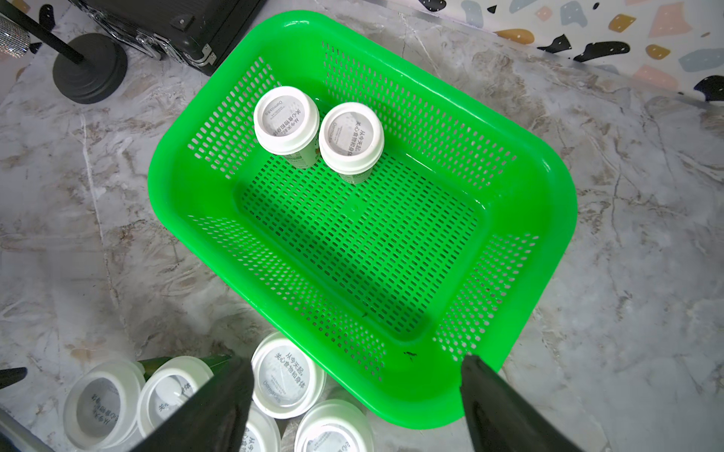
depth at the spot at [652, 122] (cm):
33
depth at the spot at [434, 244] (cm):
31
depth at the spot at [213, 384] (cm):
8
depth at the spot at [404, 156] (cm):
34
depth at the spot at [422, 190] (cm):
33
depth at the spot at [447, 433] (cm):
28
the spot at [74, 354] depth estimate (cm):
33
